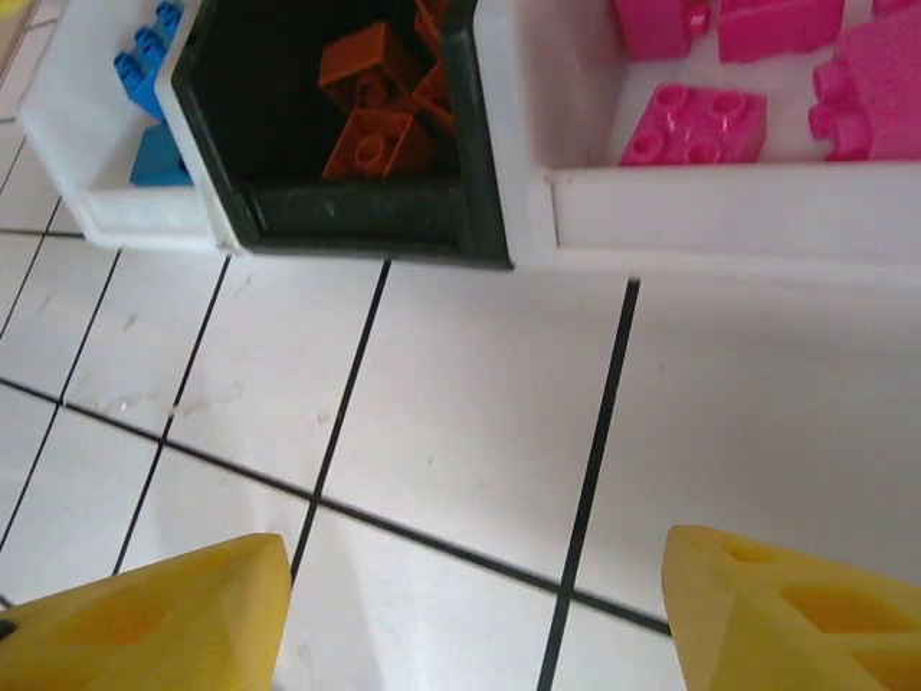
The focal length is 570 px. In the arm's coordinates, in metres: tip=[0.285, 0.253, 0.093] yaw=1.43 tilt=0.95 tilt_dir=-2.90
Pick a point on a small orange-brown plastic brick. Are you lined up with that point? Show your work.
Small orange-brown plastic brick: pixel (382, 143)
Going straight down, the gripper lands at: (603, 569)
Gap right in the image ~ -0.058 m
Gap up in the image ~ 0.150 m
Image right, in the arm's axes = (cos(yaw), sin(yaw)) = (cos(1.43), sin(1.43)) = (0.140, 0.990)
Image up, in the arm's axes = (-sin(yaw), cos(yaw)) = (-0.990, 0.140)
Move = gap right * image right + gap up * image up = -0.058 * (0.140, 0.990) + 0.150 * (-0.990, 0.140) = (-0.157, -0.036) m
Target = tip + move = (0.285, 0.253) + (-0.157, -0.036) = (0.128, 0.217) m
Length of the move = sqrt((-0.157)**2 + (-0.036)**2) = 0.161 m
Lined up (within 0.02 m)? 0.161 >= 0.02, so no
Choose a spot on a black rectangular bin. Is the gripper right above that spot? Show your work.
Black rectangular bin: pixel (264, 123)
Going straight down, the gripper lands at: (603, 569)
Gap right in the image ~ -0.099 m
Gap up in the image ~ 0.162 m
Image right, in the arm's axes = (cos(yaw), sin(yaw)) = (cos(1.43), sin(1.43)) = (0.140, 0.990)
Image up, in the arm's axes = (-sin(yaw), cos(yaw)) = (-0.990, 0.140)
Move = gap right * image right + gap up * image up = -0.099 * (0.140, 0.990) + 0.162 * (-0.990, 0.140) = (-0.174, -0.075) m
Target = tip + move = (0.285, 0.253) + (-0.174, -0.075) = (0.111, 0.178) m
Length of the move = sqrt((-0.174)**2 + (-0.075)**2) = 0.189 m
Lined up (within 0.02 m)? 0.189 >= 0.02, so no
